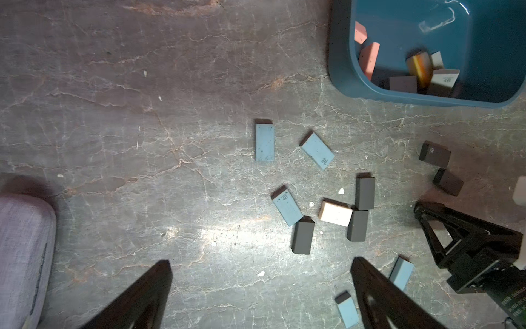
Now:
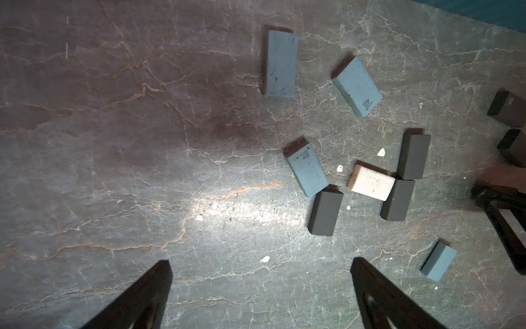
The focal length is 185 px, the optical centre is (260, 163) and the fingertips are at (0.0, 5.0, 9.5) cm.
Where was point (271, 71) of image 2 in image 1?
[259, 146]
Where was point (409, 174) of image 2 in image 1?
[363, 206]
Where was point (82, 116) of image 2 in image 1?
[142, 181]
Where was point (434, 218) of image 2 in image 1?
[392, 238]
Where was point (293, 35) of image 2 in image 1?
[271, 125]
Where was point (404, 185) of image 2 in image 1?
[360, 214]
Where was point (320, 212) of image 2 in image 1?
[299, 236]
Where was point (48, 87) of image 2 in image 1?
[125, 166]
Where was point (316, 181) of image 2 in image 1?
[293, 214]
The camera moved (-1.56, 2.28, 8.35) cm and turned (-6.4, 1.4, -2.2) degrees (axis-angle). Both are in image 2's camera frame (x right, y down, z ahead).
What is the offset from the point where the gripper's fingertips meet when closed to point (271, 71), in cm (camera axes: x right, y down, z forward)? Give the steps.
In image 1: (259, 146)
Lens distortion: small
With the camera's turn undone = (259, 146) rotated by (6.4, -1.4, 2.2) degrees = (255, 125)
Disparity in y = 125 - 71 = 54 px
Pixels from centre = 125 - 163 = -38 px
Depth = (focal length * move down - pixels from centre * move ahead) / disparity = (185 * 2.28 - (-38) * 8.35) / 54 = (421.8 - (-317.3)) / 54 = 739.1 / 54 = 13.7 cm
Right of the camera ≈ 0.8 cm
Down from the camera ≈ -6.4 cm
From the fingertips = (right, down, depth) - fingertips = (0.8, -6.4, 13.7) - (0.0, 5.0, 9.5) = (0.8, -11.4, 4.2) cm
Would the fingertips close on that exact spot? no
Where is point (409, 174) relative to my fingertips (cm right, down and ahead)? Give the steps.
In image 1: (363, 206)
Lens distortion: small
With the camera's turn undone = (363, 206) rotated by (6.4, -1.4, 2.2) degrees = (354, 188)
Disparity in x = 354 - 409 = -55 px
Pixels from centre = 354 - 260 = 94 px
Depth = (focal length * move right - pixels from centre * move ahead) / disparity = (185 * (-1.56) - 94 * 8.35) / (-55) = (-288.6 - 784.9) / (-55) = -1073.5 / (-55) = 19.5 cm
Right of the camera = (x - centre x) * depth / focal length = (409 - 260) * 19.5 / 185 = 15.7 cm
Down from the camera = (y - centre y) * depth / focal length = (174 - 163) * 19.5 / 185 = 1.2 cm
From the fingertips = (right, down, depth) - fingertips = (15.7, 1.2, 19.5) - (0.0, 5.0, 9.5) = (15.7, -3.8, 10.0) cm
Would the fingertips close on that exact spot? no
